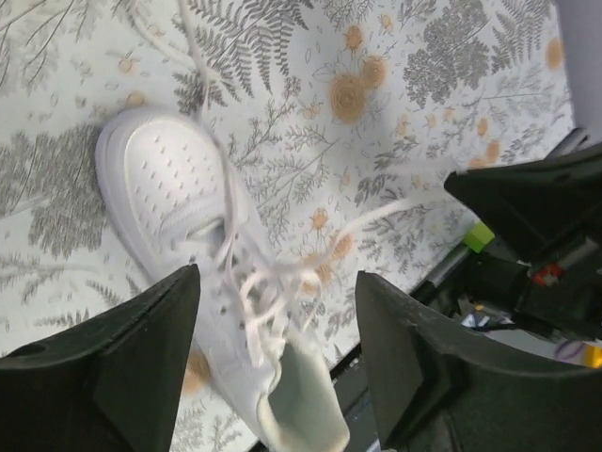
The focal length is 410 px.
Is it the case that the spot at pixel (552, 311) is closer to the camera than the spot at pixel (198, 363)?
No.

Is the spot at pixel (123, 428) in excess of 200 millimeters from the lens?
No.

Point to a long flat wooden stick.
The camera can't see the long flat wooden stick from here.

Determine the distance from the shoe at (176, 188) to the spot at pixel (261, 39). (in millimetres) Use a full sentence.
The vector from the shoe at (176, 188) to the spot at pixel (261, 39) has a length of 160 millimeters.

